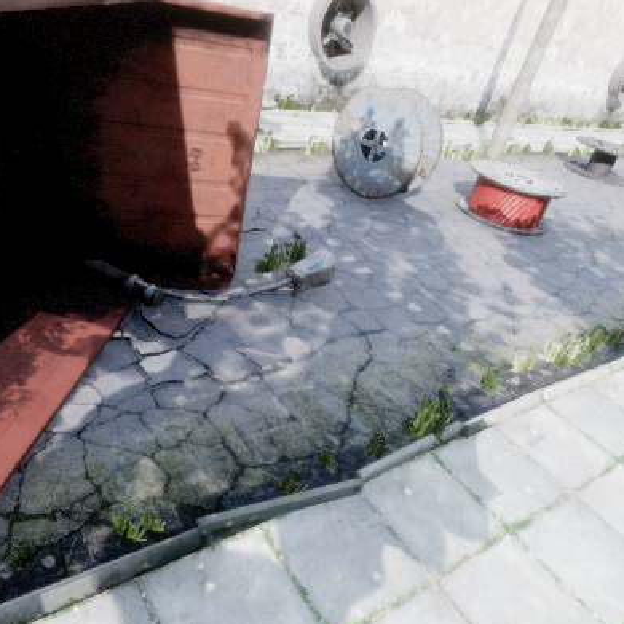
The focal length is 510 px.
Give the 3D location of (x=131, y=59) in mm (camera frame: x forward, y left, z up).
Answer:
(5196, 1818, 2488)

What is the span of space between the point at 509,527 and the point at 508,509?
20 centimetres

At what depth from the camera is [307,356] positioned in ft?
19.6

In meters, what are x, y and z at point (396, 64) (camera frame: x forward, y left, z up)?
(18.54, -2.79, 8.36)

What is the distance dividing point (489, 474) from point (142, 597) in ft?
11.2

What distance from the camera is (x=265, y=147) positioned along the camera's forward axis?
1237 cm

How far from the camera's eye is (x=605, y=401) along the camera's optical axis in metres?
6.64

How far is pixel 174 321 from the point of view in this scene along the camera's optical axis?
19.1 ft

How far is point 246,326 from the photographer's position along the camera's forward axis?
6227 mm

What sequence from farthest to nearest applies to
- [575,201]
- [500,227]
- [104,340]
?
1. [575,201]
2. [500,227]
3. [104,340]

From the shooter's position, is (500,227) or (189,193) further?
(500,227)

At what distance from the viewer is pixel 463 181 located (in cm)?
1409

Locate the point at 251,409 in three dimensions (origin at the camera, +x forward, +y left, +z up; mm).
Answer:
(5025, 623, -992)

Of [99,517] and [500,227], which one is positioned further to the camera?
[500,227]

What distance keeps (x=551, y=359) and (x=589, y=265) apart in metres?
4.50

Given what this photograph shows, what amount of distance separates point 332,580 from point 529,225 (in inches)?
388

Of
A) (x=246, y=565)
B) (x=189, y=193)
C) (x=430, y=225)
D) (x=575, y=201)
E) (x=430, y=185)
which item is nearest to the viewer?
(x=246, y=565)

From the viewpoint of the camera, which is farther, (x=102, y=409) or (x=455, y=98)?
(x=455, y=98)

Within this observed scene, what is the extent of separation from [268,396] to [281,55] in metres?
13.6

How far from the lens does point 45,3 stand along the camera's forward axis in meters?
3.02

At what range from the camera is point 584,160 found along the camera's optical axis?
20.1 meters

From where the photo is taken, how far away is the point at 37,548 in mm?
3338

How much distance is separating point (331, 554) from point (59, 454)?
2373mm
